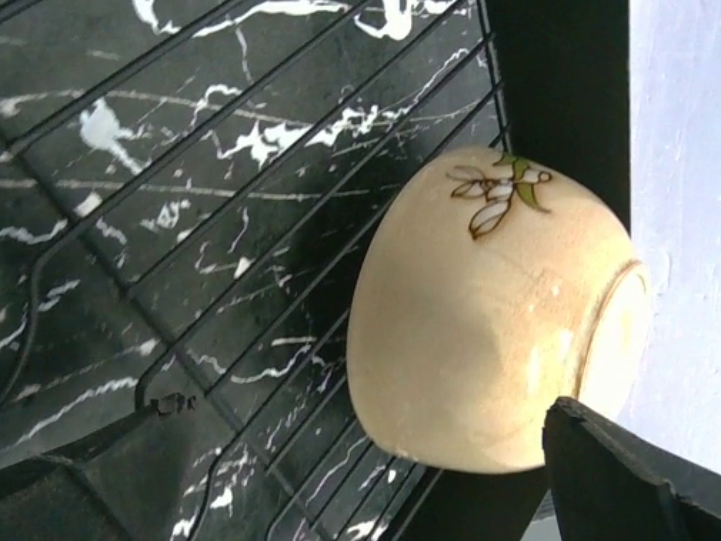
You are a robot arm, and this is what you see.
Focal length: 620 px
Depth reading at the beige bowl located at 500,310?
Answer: 178 mm.
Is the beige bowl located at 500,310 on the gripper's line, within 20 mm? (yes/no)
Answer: No.
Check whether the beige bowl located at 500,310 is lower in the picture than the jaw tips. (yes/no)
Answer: No.
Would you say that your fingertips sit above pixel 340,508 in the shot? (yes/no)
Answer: Yes.
